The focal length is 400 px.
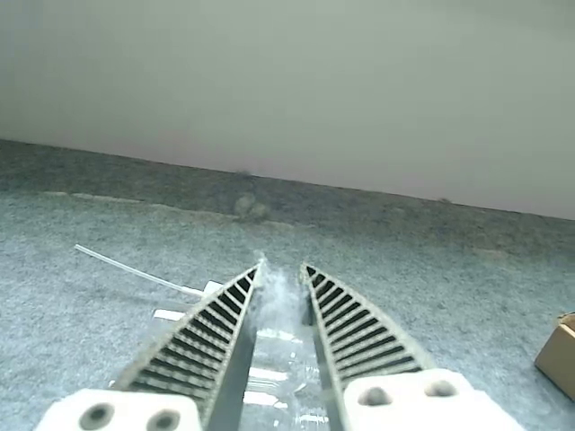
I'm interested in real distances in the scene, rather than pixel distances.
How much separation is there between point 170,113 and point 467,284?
13.56 inches

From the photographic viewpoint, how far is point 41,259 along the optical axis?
1.013 feet

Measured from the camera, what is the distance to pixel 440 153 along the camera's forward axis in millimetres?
459

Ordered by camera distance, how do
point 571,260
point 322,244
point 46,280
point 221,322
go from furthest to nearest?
point 571,260 → point 322,244 → point 46,280 → point 221,322

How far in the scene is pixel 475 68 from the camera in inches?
16.14

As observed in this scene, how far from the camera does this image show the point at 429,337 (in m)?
0.300

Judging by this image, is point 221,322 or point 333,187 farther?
point 333,187

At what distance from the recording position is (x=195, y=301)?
295 millimetres

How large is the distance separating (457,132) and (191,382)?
0.432 meters

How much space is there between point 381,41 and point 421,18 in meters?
0.041

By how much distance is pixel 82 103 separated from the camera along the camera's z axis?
439 mm

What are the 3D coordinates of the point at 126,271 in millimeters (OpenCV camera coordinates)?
(-123, 44, 311)

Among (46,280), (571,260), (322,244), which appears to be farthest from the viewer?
(571,260)

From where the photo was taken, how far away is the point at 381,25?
39.1 centimetres

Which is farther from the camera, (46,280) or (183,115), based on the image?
(183,115)

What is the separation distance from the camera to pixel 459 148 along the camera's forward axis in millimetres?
455

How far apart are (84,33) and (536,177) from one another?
513mm

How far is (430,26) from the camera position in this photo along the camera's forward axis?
39.0 cm

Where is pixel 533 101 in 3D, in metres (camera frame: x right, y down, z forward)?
(0.257, -0.119, 0.425)

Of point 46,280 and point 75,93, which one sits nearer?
point 46,280

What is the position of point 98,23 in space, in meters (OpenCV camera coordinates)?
(-0.184, -0.186, 0.396)

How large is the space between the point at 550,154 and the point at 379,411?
0.485 m

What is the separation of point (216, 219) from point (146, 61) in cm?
17.9
